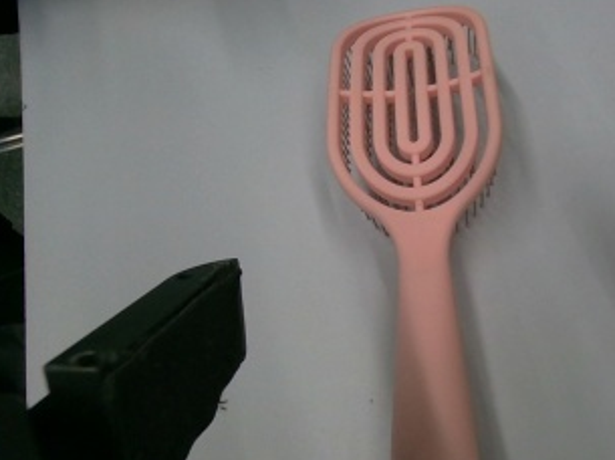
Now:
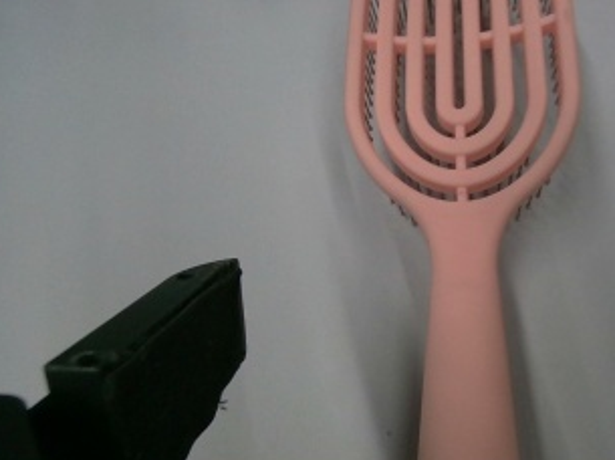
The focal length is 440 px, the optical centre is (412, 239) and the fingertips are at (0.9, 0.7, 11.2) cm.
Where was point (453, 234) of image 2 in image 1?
[415, 237]
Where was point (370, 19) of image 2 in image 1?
[344, 79]
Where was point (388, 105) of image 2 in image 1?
[360, 143]
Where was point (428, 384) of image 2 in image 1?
[398, 361]
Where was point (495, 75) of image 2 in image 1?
[440, 116]
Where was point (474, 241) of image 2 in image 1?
[431, 239]
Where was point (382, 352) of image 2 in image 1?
[362, 336]
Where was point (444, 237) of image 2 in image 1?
[408, 240]
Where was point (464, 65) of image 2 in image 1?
[417, 110]
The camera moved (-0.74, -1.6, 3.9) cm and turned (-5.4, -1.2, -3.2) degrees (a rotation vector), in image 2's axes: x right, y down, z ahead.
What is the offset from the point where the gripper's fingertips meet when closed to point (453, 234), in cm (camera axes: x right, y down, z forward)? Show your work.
In image 1: (415, 237)
Lens distortion: small
With the camera's turn undone = (415, 237) rotated by (5.4, 1.2, 3.2) degrees = (426, 196)
Parallax in y = 196 - 234 = -38 px
Pixels from centre = 196 - 239 = -43 px
Depth = (focal length * move down - pixels from centre * move ahead) / parallax = (440 * (-1.6) - (-43) * 3.9) / (-38) = (-704 - (-167.7)) / (-38) = -536.3 / (-38) = 14.1 cm
Right of the camera = (x - centre x) * depth / focal length = (453 - 412) * 14.1 / 440 = 1.3 cm
Down from the camera = (y - centre y) * depth / focal length = (234 - 239) * 14.1 / 440 = -0.2 cm
Offset = (right, down, depth) - fingertips = (1.3, -0.2, 14.1) - (0.9, 0.7, 11.2) = (0.4, -0.9, 2.9) cm
Is that point where the fingertips would close? no
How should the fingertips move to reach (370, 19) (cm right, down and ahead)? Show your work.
In image 1: (344, 79)
Lens distortion: small
With the camera's turn undone = (344, 79) rotated by (5.4, 1.2, 3.2) degrees = (361, 27)
Parallax in x = 361 - 370 = -9 px, too small to triangulate
Depth: about 14.9 cm
Right of the camera = (x - centre x) * depth / focal length = (370 - 412) * 14.9 / 440 = -1.4 cm
Down from the camera = (y - centre y) * depth / focal length = (19 - 239) * 14.9 / 440 = -7.5 cm
Offset = (right, down, depth) - fingertips = (-1.4, -7.5, 14.9) - (0.9, 0.7, 11.2) = (-2.3, -8.2, 3.7) cm
Is that point where the fingertips would close? no
